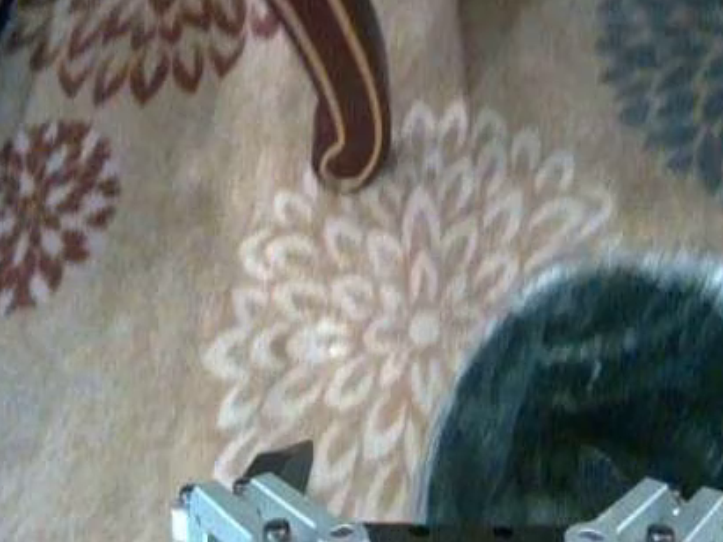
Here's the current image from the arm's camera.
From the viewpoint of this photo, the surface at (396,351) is 574 mm away.
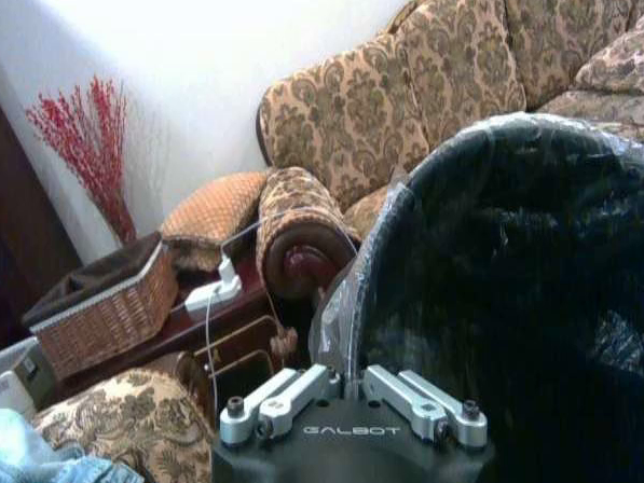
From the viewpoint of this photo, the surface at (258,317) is 1316 mm away.
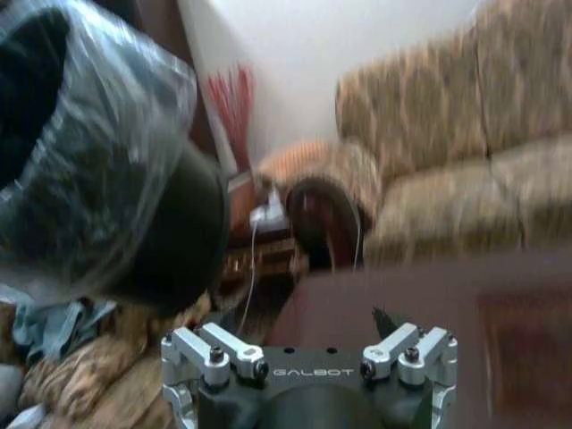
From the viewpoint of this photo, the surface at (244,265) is 1634 mm away.
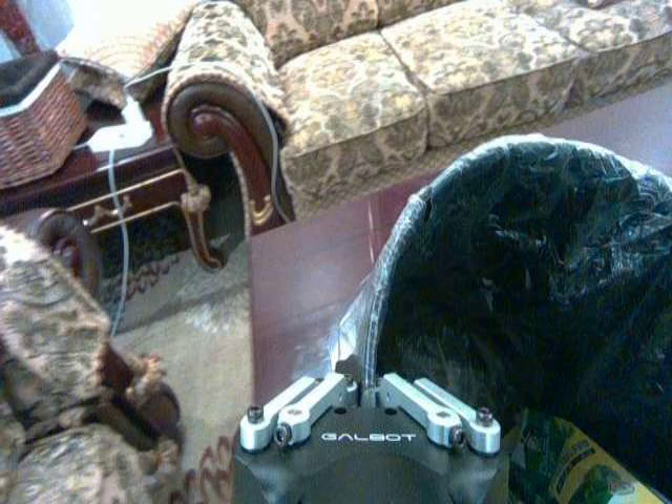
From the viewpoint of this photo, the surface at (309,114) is 1219 mm away.
